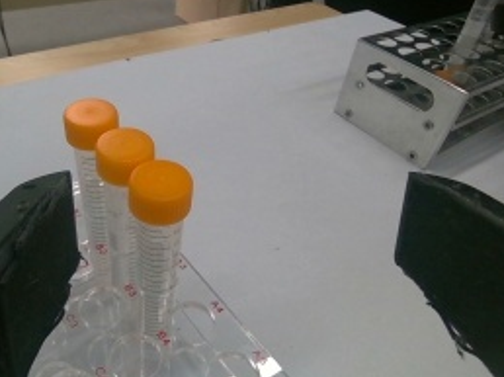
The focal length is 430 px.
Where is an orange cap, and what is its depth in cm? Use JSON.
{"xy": [161, 176], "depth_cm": 13.6}
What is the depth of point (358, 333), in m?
0.23
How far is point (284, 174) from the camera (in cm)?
33.3
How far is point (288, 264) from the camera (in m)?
0.27
